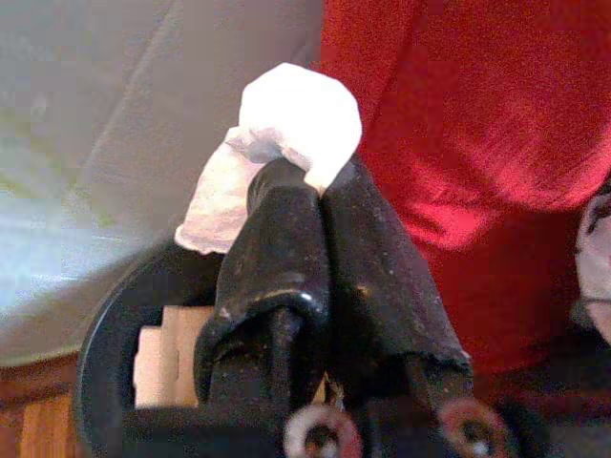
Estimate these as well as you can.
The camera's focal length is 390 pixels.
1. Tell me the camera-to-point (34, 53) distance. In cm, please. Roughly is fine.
26
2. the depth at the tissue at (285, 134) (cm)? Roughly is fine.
8
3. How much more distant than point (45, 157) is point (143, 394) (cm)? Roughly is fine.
14
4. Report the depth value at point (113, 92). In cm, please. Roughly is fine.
30
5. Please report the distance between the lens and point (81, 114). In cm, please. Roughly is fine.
31
